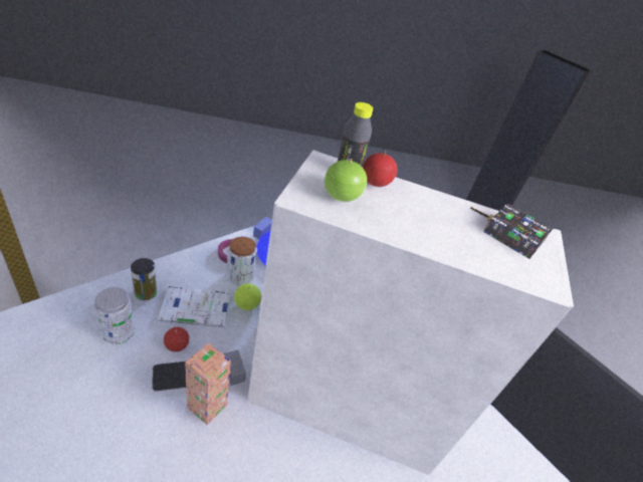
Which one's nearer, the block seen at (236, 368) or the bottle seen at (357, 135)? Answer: the bottle
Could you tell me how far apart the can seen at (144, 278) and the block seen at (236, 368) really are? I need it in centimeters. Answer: 37.6 cm
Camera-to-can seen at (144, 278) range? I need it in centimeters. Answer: 127.2 cm
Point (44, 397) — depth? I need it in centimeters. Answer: 107.6 cm
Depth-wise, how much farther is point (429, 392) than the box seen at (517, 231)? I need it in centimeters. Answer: 15.3 cm
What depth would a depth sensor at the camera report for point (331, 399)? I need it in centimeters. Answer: 103.1 cm
